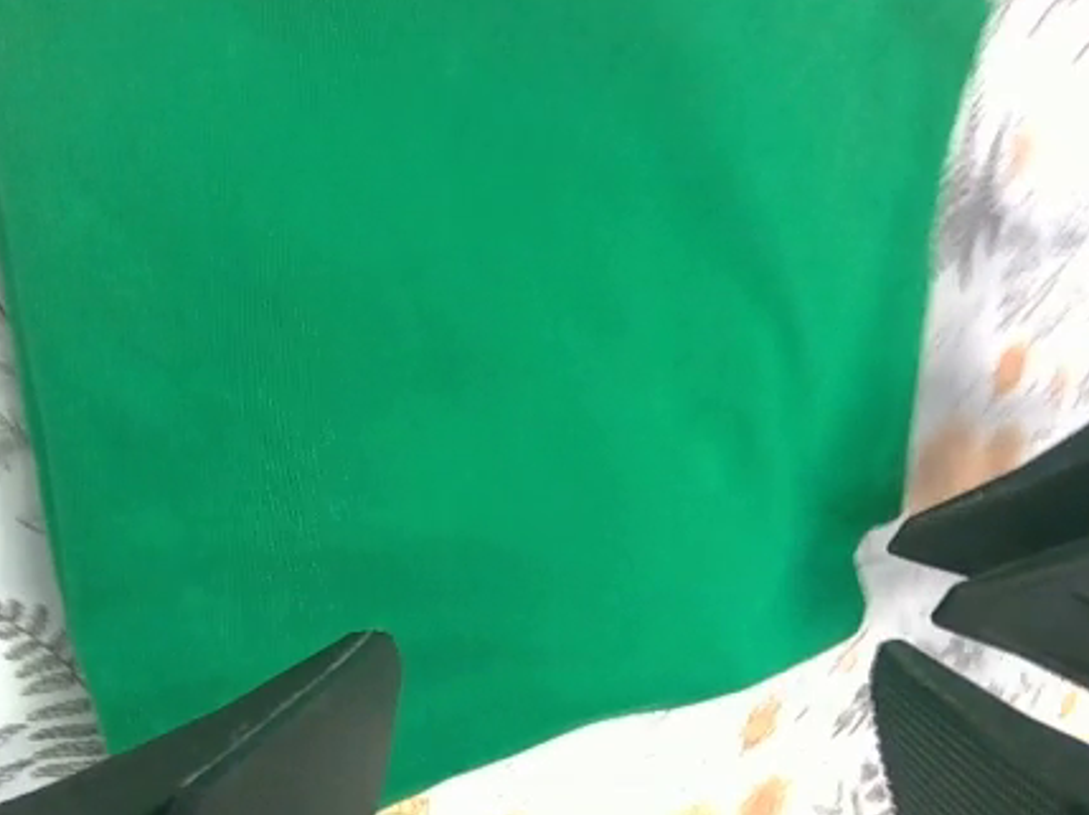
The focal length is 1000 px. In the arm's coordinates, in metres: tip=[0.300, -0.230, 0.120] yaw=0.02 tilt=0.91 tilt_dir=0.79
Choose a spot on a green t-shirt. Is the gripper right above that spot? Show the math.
Green t-shirt: pixel (450, 303)
Spot straight below the gripper: (369, 542)
Error right in the picture ≈ 0.019 m
Error up in the picture ≈ 0.048 m
Picture right, in the arm's axes = (cos(yaw), sin(yaw)) = (cos(0.02), sin(0.02)) = (1.000, 0.020)
Picture up, in the arm's axes = (-sin(yaw), cos(yaw)) = (-0.020, 1.000)
Move = error right × picture right + error up × picture up = 0.019 × (1.000, 0.020) + 0.048 × (-0.020, 1.000) = (0.018, 0.048) m
New position = tip + move = (0.300, -0.230) + (0.018, 0.048) = (0.318, -0.182) m
Length of the move = √(0.018² + 0.048²) = 0.051 m
Lined up (within 0.02 m)? 0.051 ≥ 0.02, so no
